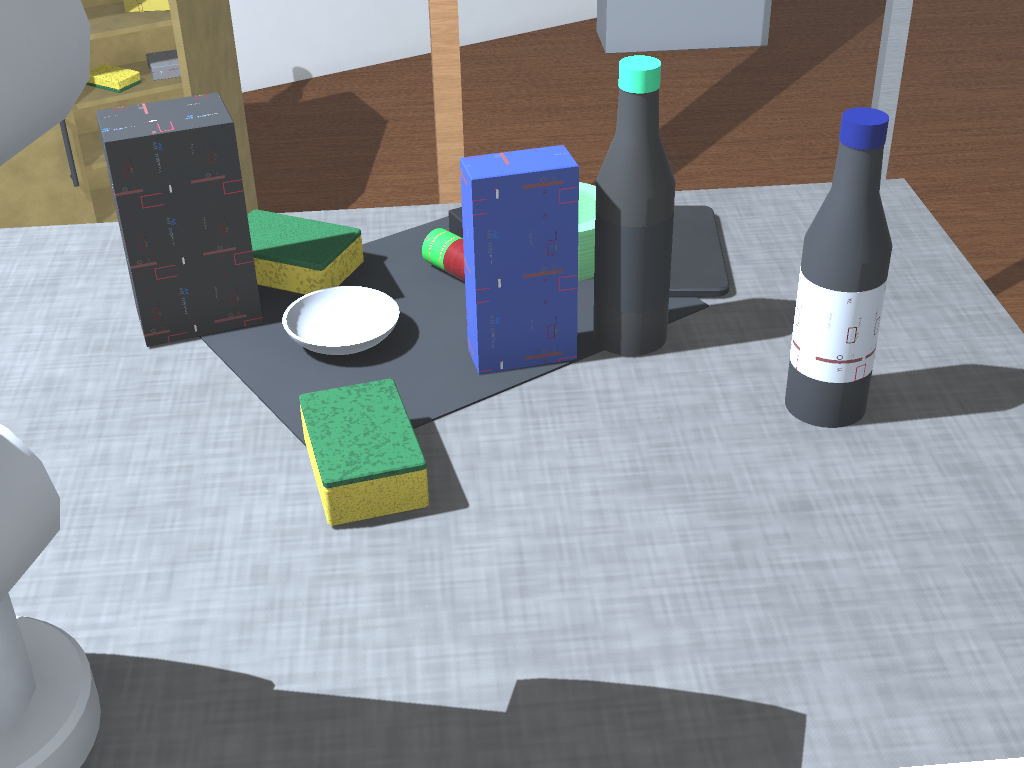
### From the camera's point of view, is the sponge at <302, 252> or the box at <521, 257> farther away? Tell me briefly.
Farther: the sponge

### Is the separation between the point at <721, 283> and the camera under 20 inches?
No.

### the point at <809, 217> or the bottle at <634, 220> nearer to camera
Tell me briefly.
I'd say the bottle at <634, 220>.

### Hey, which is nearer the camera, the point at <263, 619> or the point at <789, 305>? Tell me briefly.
It looks like the point at <263, 619> is nearer.

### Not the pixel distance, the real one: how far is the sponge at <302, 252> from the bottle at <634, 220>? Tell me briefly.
About 12.2 inches.

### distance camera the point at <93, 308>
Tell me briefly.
It's roughly 44.6 inches from the lens.

